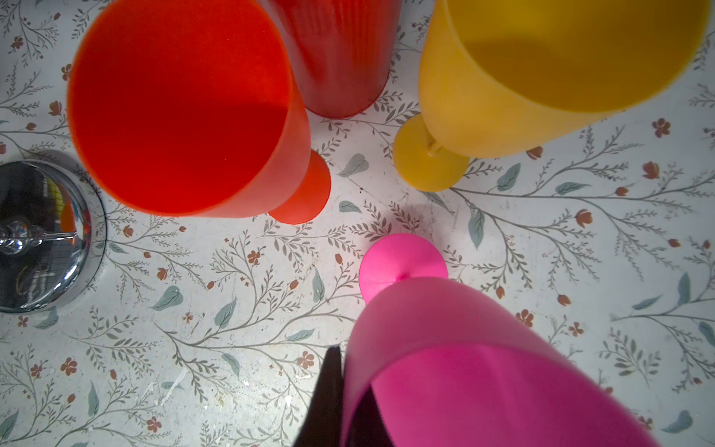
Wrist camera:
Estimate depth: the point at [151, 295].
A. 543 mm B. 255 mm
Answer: B. 255 mm
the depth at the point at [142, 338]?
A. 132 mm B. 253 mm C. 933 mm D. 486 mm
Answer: B. 253 mm
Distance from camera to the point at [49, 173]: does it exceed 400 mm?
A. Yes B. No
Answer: B. No
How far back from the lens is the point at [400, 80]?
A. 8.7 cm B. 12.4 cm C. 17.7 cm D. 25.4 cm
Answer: D. 25.4 cm
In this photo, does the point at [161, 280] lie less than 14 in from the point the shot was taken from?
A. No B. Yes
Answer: B. Yes
